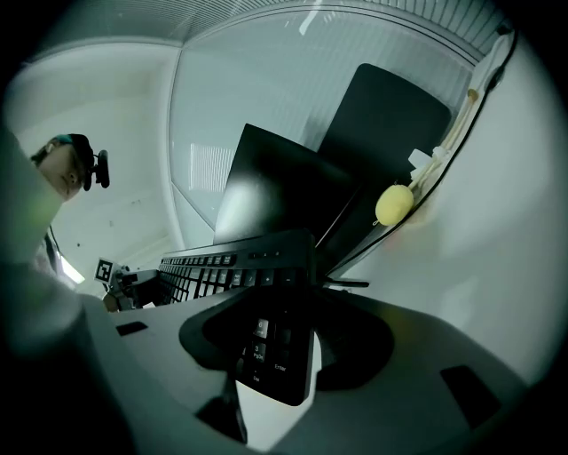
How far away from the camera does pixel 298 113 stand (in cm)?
35.3

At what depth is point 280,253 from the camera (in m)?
0.11

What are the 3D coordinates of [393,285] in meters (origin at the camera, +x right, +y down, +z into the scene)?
(0.156, 0.090, 0.151)

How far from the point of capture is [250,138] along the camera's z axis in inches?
13.42

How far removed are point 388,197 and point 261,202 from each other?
0.31 m

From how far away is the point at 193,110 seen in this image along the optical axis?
1.961ft

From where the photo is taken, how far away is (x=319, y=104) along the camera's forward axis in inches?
12.18

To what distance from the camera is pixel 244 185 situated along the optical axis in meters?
0.39

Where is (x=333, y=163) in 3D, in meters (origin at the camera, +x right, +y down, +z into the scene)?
(0.101, -0.125, 0.257)

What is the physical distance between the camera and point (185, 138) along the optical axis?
745 millimetres

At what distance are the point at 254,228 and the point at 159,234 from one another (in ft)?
11.95

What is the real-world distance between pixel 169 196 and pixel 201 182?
1079mm

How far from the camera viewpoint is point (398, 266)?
0.17 m

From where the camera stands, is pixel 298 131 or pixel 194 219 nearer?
pixel 298 131

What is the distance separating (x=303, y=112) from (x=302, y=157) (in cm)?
20.5

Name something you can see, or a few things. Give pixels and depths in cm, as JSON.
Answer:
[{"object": "monitor", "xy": [276, 196], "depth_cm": 34.0}, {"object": "keyboard", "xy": [223, 266], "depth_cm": 12.6}]

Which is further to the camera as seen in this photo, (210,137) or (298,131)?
(210,137)

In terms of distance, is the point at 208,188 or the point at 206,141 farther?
the point at 208,188
